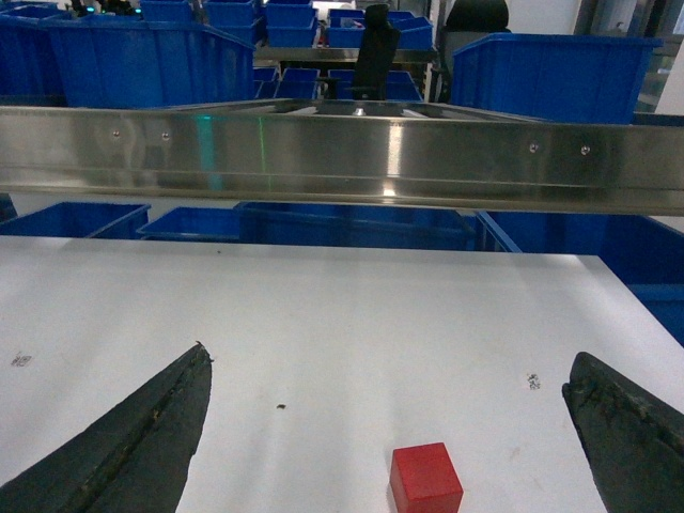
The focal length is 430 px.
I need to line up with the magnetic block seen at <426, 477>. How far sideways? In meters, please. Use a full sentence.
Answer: Relative to the jaws, the side-to-side position of the magnetic block seen at <426, 477> is 0.034 m right.
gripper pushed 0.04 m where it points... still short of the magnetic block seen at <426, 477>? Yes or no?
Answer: yes
